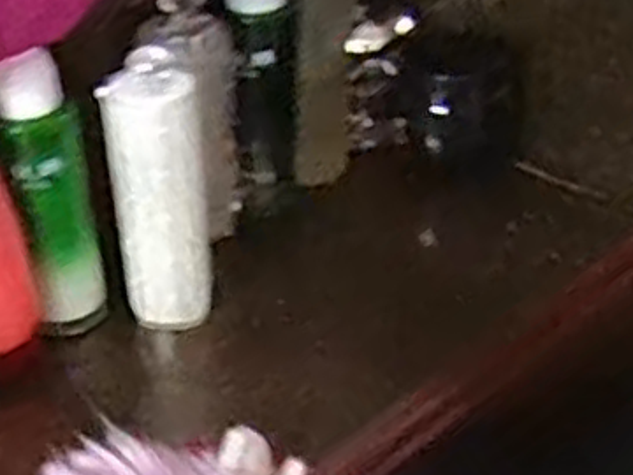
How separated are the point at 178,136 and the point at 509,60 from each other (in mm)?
233

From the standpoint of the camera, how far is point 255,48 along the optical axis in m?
0.575

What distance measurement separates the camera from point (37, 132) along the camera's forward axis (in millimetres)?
491

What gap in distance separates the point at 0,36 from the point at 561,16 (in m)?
0.317

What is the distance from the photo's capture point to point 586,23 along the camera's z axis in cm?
60.5

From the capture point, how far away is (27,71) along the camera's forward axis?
1.555 ft

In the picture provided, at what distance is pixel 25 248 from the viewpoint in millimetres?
499

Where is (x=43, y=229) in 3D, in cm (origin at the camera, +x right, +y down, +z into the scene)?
(-12.6, -0.4, 50.5)

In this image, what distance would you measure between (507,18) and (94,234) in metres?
0.263

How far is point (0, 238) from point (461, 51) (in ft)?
1.009

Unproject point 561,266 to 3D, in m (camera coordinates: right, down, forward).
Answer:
(0.141, 0.018, 0.667)

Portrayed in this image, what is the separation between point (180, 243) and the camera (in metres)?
0.521

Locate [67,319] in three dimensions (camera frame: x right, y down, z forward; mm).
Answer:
(-122, 40, 538)

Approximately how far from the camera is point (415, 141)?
2.166 ft

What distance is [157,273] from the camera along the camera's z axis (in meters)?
0.529

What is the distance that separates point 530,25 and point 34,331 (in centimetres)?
31.5

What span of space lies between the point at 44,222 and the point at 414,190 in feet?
0.830

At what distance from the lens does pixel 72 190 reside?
51.0 cm
